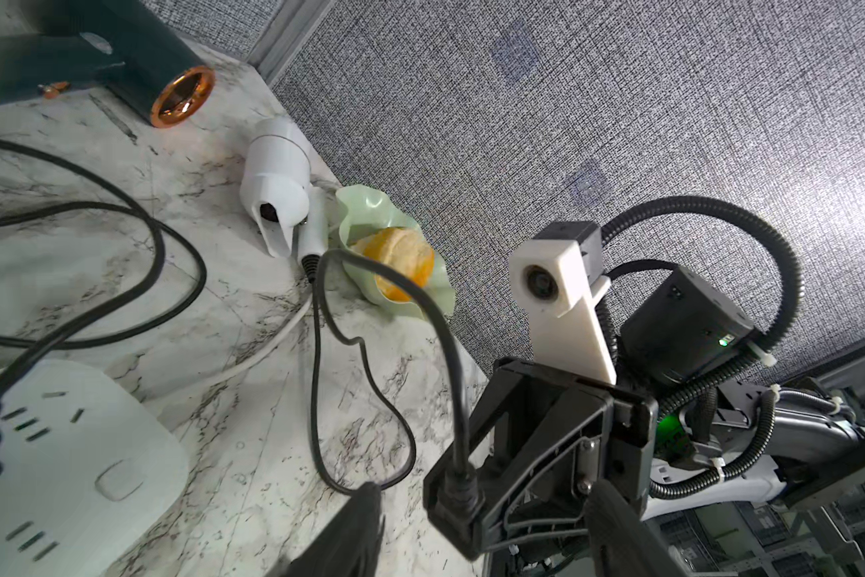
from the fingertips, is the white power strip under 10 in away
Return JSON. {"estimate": true}
